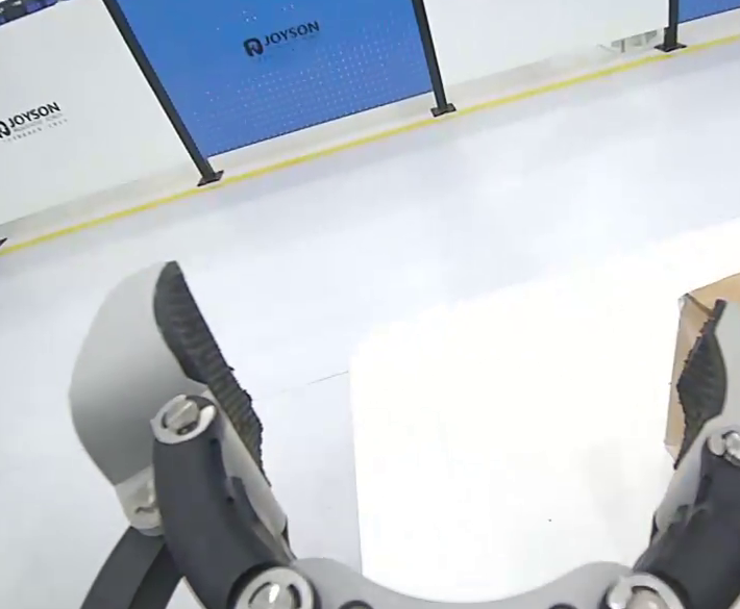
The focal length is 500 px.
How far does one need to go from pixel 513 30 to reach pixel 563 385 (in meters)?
2.727

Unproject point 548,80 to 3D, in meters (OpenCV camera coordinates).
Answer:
(1.050, -1.335, 2.781)

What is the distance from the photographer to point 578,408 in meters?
0.417

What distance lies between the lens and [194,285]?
218.3cm

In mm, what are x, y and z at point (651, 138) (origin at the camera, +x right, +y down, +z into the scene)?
(1217, -721, 1974)

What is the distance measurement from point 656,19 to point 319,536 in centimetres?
307.8

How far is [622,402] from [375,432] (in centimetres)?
22.2

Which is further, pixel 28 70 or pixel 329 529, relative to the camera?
pixel 28 70

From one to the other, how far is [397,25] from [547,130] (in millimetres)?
985

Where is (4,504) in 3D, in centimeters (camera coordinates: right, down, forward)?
(-108.0, 59.2, 162.4)

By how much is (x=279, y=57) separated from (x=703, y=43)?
245.6 cm

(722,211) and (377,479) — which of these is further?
(722,211)

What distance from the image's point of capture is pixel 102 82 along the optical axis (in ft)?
8.932

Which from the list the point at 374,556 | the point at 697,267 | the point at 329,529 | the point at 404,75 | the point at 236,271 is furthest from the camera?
the point at 404,75

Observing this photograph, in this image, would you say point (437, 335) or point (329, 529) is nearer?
point (437, 335)

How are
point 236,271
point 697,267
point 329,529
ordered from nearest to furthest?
point 697,267, point 329,529, point 236,271

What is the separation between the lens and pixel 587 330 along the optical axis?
47.8 cm

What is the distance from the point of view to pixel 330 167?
2674 mm

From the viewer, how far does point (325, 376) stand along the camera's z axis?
158.2 cm

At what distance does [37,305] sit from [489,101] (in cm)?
251.1

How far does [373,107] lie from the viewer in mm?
2823

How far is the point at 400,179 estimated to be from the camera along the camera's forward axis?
2351 millimetres

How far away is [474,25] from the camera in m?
2.559
